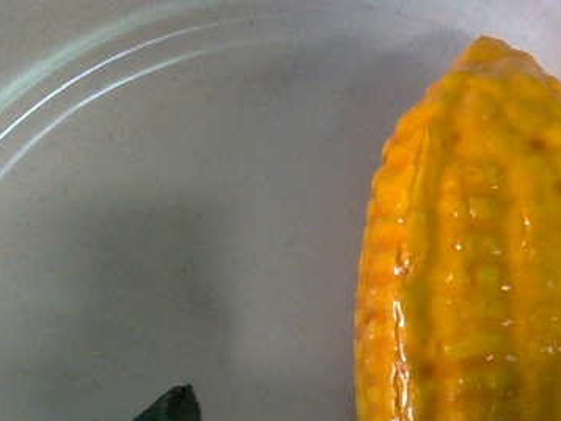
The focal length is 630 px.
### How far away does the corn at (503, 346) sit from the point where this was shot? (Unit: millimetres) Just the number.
76

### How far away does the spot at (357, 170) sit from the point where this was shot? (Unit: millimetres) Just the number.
122

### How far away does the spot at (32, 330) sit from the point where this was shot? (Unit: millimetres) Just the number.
134

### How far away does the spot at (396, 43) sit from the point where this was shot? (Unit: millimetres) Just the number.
121

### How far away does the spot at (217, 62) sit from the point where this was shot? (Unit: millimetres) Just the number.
133

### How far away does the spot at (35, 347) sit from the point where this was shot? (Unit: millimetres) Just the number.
133

